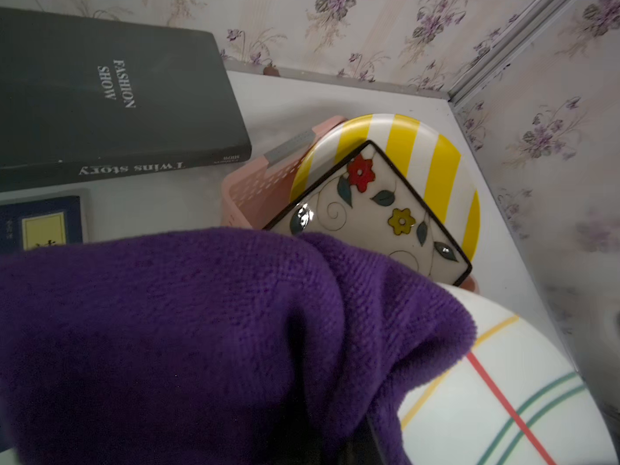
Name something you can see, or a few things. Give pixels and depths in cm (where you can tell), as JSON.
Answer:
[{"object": "floral square dish", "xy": [380, 214], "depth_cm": 37.2}, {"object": "purple cloth", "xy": [188, 346]}, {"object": "pink basket", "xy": [247, 187], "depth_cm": 34.2}]

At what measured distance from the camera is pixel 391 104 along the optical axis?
598 mm

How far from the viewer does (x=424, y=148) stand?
0.382 meters

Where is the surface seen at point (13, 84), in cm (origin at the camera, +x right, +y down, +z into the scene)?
(-27.8, -13.1, 29.4)

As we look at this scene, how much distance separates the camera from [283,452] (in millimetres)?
67

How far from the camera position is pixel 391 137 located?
0.384 m

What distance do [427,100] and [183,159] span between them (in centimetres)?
55.5

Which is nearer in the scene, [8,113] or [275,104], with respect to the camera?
[8,113]

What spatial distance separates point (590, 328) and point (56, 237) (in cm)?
88.9

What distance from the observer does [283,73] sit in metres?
0.525

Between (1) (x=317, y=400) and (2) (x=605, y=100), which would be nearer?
(1) (x=317, y=400)

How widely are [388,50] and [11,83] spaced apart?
55.7 cm

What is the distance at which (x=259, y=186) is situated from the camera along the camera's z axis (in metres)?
0.362

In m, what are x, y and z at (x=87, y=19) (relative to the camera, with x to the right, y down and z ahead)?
(-0.251, -0.226, 0.344)

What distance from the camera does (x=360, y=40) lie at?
52.5cm

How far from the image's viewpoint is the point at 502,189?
2.277 feet

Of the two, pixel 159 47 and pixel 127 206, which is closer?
pixel 127 206

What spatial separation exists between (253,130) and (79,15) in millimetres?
238
